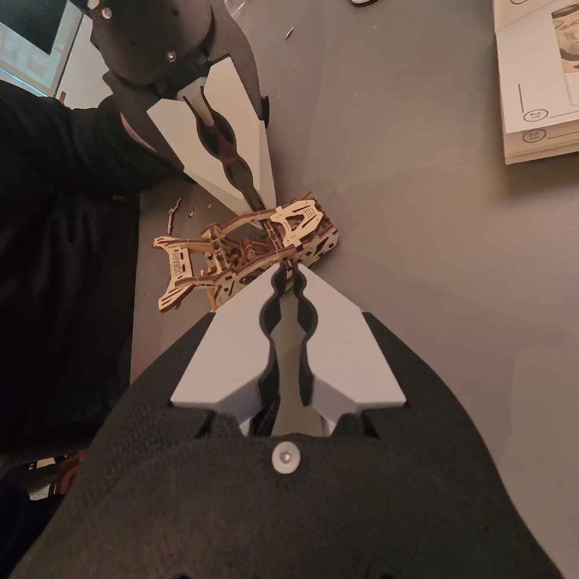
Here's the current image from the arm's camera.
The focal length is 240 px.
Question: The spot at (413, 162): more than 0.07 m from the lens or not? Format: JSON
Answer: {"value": true}

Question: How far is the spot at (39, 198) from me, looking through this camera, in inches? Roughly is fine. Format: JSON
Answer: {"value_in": 11}

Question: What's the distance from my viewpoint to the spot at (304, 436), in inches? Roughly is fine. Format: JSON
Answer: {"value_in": 6}

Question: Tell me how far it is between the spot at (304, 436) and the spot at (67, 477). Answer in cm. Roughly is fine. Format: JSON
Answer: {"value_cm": 203}

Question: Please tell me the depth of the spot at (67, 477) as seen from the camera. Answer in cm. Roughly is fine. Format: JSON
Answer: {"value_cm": 138}

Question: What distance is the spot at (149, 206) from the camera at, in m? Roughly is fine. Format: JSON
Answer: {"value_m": 0.39}

